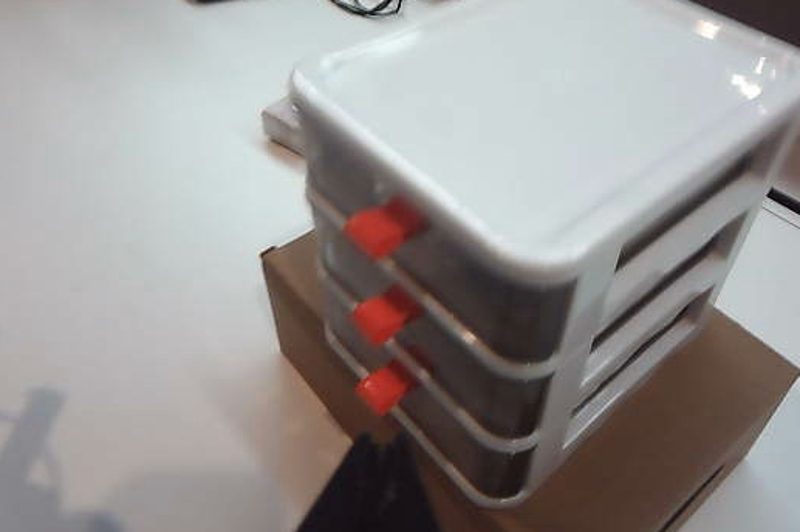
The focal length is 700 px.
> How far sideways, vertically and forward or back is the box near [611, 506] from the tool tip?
7.4 cm right, 18.7 cm down and 12.3 cm forward
